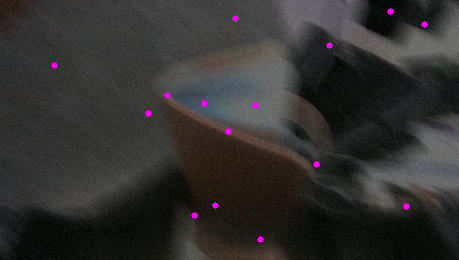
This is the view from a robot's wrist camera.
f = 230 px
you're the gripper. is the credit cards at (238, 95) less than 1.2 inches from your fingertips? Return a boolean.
False

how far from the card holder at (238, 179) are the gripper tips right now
2.3 inches.

